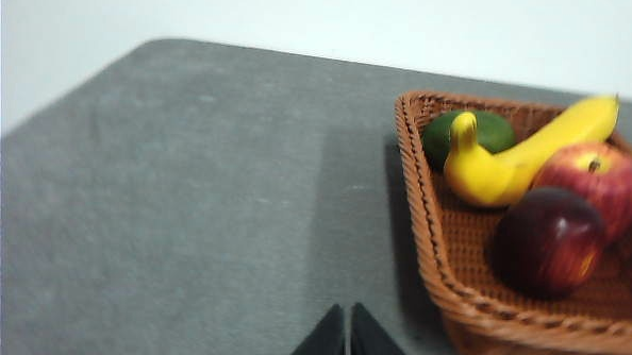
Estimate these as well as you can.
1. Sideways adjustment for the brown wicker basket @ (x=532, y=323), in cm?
Lining my fingers up with the brown wicker basket @ (x=532, y=323) takes a sideways move of 8 centimeters to the right.
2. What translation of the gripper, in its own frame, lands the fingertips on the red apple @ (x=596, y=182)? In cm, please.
In the end effector's own frame, reaching the red apple @ (x=596, y=182) takes a move of 16 centimeters to the right, 3 centimeters down and 19 centimeters forward.
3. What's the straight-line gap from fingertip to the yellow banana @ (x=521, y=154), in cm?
The straight-line distance between the gripper tips and the yellow banana @ (x=521, y=154) is 30 centimeters.
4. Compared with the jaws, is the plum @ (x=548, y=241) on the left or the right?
In this image, the plum @ (x=548, y=241) sits on the gripper's right.
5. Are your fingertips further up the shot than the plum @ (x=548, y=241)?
No.
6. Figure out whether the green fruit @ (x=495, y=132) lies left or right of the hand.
With the gripper as reference, the green fruit @ (x=495, y=132) sits to the right.
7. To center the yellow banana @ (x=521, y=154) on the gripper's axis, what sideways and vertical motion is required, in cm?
The in-plane displacement from the gripper axis to the yellow banana @ (x=521, y=154) amounts to 13 centimeters to the right and 3 centimeters down.
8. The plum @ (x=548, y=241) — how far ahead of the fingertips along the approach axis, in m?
For the fingertips to be even with the plum @ (x=548, y=241), the arm must advance 0.15 meters.
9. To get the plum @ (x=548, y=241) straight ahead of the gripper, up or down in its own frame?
To aim directly at the plum @ (x=548, y=241), the end effector must shift, in its own frame, down.
